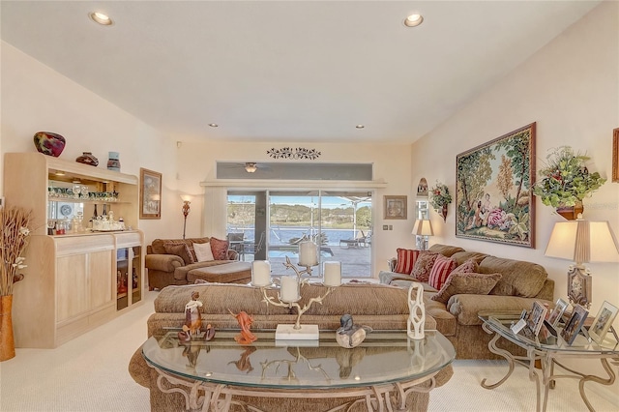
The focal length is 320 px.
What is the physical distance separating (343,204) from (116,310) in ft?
14.7

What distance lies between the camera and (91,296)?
12.0ft

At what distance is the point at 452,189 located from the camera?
490cm

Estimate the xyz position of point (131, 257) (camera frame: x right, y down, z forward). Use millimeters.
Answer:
(-2443, 708, 4449)

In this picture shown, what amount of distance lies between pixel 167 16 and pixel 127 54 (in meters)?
0.88

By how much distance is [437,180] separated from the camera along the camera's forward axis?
215 inches

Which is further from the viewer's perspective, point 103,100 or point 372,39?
point 103,100

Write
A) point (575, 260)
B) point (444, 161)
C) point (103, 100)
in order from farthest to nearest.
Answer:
point (444, 161) > point (103, 100) > point (575, 260)

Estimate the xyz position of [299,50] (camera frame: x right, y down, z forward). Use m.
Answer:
(-0.09, -1.45, 3.03)

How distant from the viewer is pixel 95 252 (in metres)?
3.73

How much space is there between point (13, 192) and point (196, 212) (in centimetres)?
376

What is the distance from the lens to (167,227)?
6.27m

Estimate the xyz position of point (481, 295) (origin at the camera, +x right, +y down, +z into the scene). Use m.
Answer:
(1.54, 0.80, 2.92)

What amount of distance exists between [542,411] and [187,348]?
2238mm

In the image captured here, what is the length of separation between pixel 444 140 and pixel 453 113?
0.51 metres

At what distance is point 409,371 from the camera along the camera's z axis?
1.38m

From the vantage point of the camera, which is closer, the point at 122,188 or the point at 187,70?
the point at 187,70

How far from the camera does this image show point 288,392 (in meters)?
1.31

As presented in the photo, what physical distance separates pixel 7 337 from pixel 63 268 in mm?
688

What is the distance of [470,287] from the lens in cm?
295

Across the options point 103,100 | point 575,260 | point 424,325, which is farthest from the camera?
point 103,100

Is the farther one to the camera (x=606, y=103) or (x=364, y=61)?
(x=364, y=61)

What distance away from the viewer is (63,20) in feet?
8.60
